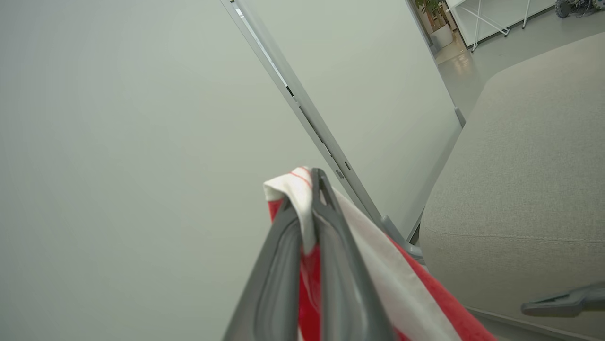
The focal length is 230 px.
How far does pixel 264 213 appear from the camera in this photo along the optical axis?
0.64 metres

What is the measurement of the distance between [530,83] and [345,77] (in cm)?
63.8

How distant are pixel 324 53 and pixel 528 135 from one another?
0.65 m

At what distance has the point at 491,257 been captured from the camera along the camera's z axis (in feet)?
1.50

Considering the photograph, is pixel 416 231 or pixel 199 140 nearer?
pixel 199 140

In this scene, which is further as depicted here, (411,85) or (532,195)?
(411,85)

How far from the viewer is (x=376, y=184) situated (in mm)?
899

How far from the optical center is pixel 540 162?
0.48 m

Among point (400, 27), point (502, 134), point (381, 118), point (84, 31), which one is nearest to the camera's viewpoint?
point (84, 31)

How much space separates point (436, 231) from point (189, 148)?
2.093ft

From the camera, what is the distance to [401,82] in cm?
104.1

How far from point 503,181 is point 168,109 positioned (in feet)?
2.58

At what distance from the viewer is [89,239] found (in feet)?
1.39

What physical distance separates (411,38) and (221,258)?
51.35 inches

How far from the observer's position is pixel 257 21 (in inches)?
25.53

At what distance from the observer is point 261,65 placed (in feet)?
2.19

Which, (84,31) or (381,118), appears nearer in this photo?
(84,31)

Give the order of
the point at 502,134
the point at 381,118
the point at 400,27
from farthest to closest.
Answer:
the point at 400,27 > the point at 381,118 > the point at 502,134

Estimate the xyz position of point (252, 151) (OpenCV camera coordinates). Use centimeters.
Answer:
(-14.3, -7.8, 64.1)

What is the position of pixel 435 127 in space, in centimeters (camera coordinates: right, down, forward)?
(68.3, -27.0, 117.8)

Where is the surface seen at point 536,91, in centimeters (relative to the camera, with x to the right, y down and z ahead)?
(73.8, -27.8, 68.4)

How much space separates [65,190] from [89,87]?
20.8 cm

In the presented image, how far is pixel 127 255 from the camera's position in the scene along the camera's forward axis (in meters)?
0.46
